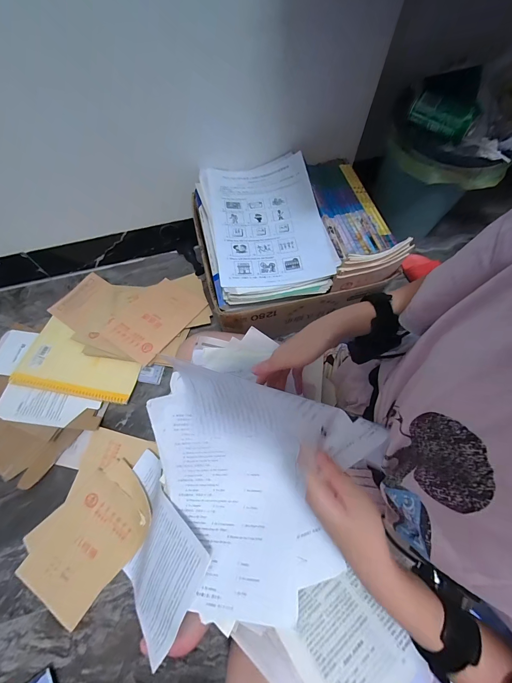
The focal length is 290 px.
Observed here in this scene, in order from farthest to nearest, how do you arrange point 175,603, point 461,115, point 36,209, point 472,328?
point 36,209 > point 461,115 > point 175,603 > point 472,328

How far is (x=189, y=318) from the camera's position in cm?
67.6

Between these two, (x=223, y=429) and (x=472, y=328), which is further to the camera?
(x=223, y=429)

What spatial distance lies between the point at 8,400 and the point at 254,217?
62.8 centimetres

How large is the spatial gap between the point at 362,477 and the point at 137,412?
0.464 metres

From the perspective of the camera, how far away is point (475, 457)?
219 mm

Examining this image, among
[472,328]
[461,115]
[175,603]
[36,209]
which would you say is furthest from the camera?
[36,209]

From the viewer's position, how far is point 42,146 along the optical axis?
0.724 metres

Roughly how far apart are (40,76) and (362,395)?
3.003ft

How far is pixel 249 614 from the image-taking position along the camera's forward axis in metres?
0.374

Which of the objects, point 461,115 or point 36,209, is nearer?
point 461,115

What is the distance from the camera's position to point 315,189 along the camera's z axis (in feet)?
1.877

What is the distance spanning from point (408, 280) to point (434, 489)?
60.7 cm

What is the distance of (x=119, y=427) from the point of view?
0.610 metres

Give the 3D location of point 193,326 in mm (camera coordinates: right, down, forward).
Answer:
(-145, -35, 665)

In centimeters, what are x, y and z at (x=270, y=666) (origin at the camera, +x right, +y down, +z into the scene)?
(1.7, 39.2, 34.7)

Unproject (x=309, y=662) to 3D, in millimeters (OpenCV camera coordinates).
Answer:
(61, 368, 330)

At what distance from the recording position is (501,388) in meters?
0.205

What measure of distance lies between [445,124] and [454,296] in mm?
446

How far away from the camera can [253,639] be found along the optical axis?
363mm

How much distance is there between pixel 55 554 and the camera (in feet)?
1.716

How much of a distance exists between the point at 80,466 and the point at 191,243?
0.559 m
